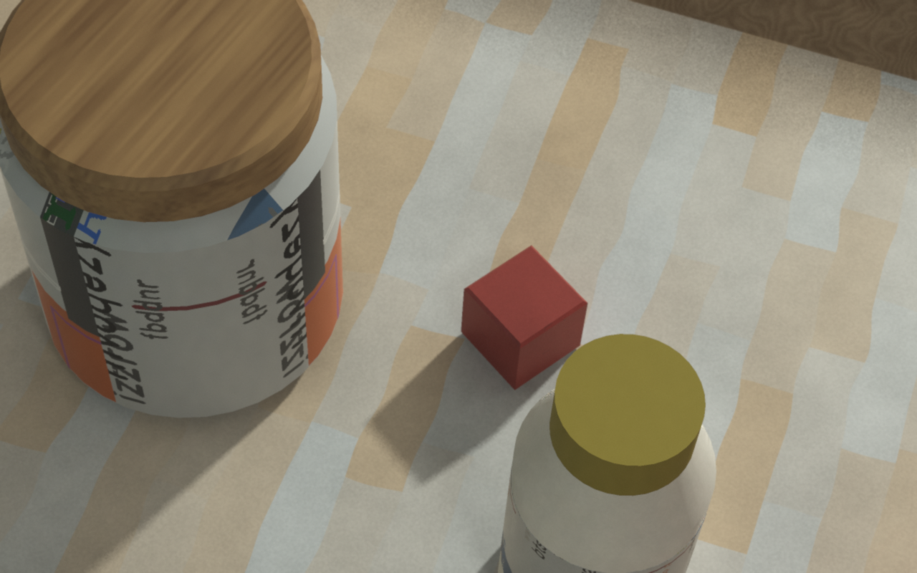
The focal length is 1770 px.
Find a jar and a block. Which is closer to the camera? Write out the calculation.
Jar: at (175, 193), depth ≈ 36.5 cm
Block: at (523, 316), depth ≈ 43.8 cm
Compare the depths: 36.5 < 43.8
Closer: jar
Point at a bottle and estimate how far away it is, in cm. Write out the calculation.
Position in the image: (611, 465)
Opposite edges: (514, 447), (715, 472)
Size in pixels = √((715 − 514)² + (472 − 447)²) = 203 px
Actual size ≈ 4.2 cm
Distance = focal length × actual size / size in pixels = 1770 × 4.2 / 203 = 36.6 cm
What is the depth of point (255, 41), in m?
0.38
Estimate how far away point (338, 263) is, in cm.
43.8
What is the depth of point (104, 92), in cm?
37.5
